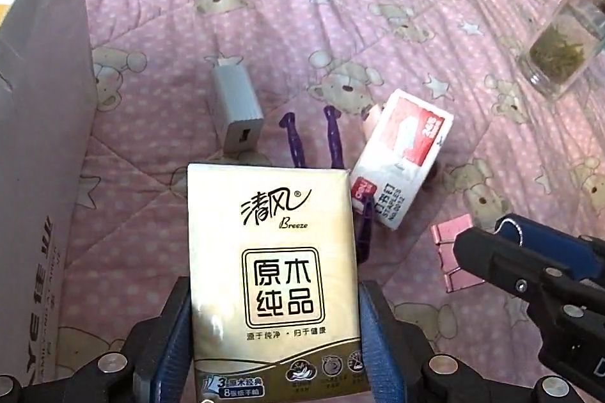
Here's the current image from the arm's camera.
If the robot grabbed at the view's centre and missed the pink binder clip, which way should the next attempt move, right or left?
Right.
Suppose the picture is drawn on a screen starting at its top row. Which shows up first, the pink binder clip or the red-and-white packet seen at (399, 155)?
The red-and-white packet.
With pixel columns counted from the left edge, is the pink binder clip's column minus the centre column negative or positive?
Positive.
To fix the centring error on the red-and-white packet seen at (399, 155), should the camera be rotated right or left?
Right.
